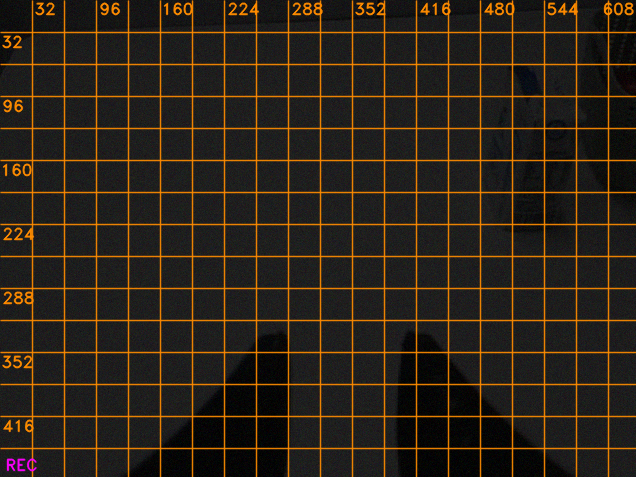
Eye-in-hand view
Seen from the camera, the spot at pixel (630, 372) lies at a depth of 38 cm.
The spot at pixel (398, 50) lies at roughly 64 cm from the camera.
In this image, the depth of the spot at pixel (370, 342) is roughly 40 cm.
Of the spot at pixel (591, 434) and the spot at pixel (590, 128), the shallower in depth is the spot at pixel (591, 434).
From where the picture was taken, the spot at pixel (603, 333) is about 40 cm away.
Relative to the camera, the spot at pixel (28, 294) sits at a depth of 43 cm.
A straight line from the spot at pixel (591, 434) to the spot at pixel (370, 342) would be 13 cm long.
